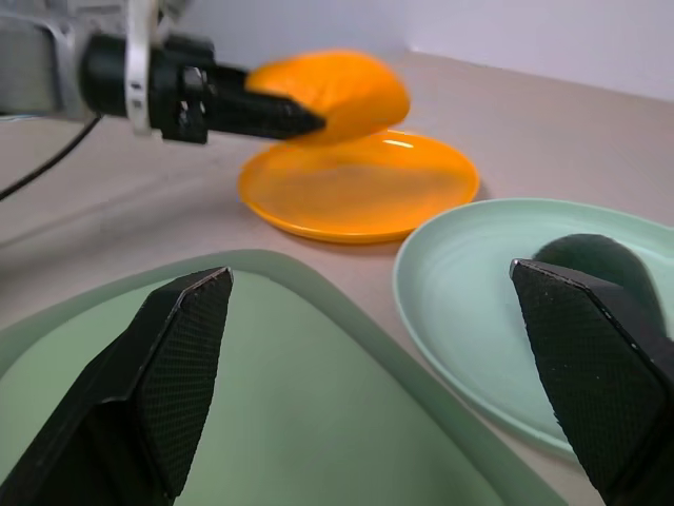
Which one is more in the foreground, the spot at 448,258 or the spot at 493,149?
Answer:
spot at 448,258
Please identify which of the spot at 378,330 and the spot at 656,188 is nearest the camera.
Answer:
spot at 378,330
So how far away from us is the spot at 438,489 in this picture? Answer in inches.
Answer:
6.1
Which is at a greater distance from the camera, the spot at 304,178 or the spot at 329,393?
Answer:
spot at 304,178
